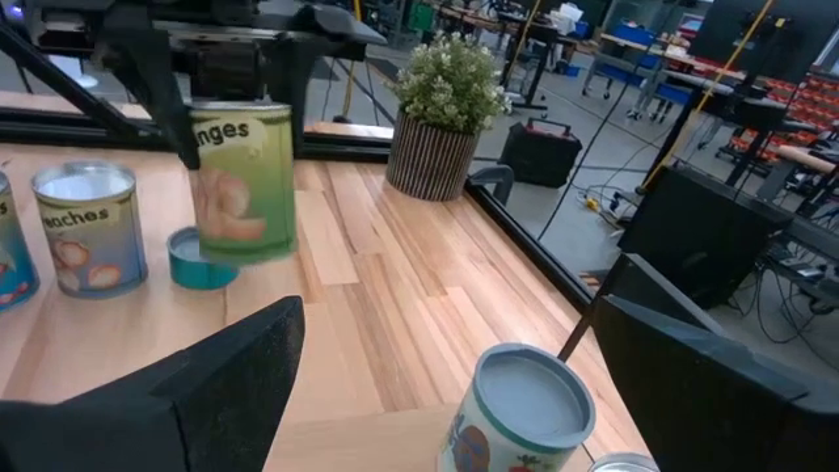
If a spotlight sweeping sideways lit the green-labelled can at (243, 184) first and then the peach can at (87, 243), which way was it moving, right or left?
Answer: left
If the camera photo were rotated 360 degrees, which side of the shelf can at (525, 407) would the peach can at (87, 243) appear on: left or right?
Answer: left
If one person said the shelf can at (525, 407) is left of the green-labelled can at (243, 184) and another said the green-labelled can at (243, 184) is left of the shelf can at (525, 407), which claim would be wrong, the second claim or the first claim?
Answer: the first claim
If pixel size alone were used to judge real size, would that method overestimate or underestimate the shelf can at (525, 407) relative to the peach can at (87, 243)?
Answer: overestimate
